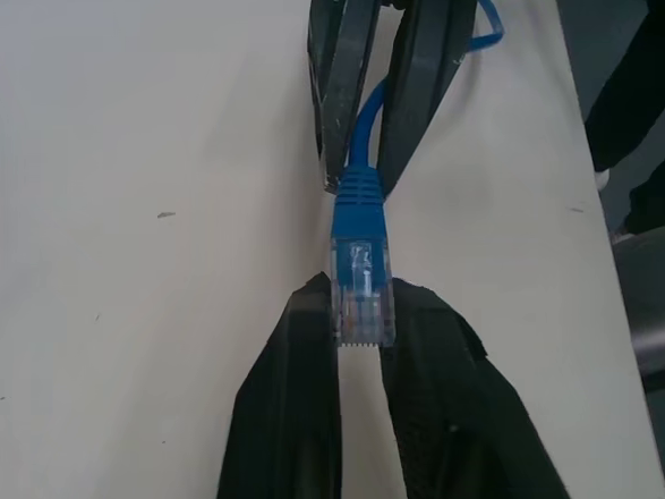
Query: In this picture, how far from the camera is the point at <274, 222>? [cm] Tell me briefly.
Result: The range from the camera to the point at <274, 222> is 17.4 centimetres.
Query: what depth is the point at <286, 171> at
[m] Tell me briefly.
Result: The camera is separated from the point at <286, 171> by 0.190 metres.
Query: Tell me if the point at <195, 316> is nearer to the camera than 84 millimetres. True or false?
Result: False.
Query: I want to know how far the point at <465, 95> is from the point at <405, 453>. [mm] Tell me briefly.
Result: The distance from the point at <465, 95> to the point at <405, 453> is 192 millimetres.
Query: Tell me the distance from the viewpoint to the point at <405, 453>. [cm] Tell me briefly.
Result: The point at <405, 453> appears at a camera distance of 7.8 centimetres.
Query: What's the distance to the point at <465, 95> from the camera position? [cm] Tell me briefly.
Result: The z-distance from the camera to the point at <465, 95> is 22.4 centimetres.
